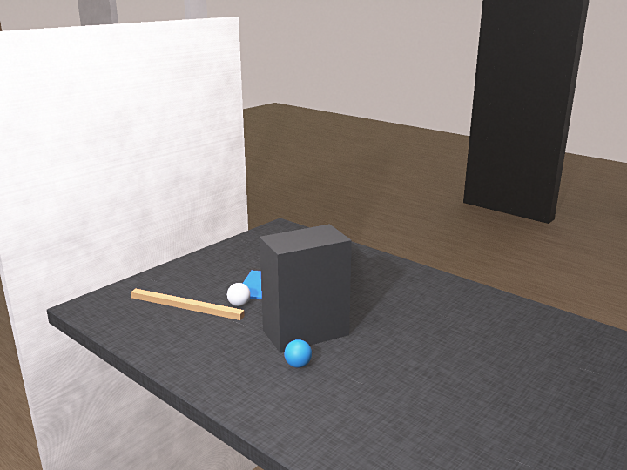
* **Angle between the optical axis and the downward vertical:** 67°
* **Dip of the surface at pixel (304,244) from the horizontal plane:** 1°
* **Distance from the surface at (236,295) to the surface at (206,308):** 5.4 centimetres
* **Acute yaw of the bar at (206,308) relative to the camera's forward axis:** 69°
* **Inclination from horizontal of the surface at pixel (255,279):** 0°
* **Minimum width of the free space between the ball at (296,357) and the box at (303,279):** 2.0 centimetres
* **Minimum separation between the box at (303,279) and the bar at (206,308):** 5.2 centimetres
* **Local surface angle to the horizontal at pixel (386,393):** 0°
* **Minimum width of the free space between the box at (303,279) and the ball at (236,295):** 7.8 centimetres
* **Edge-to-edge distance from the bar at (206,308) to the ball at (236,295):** 1.3 centimetres
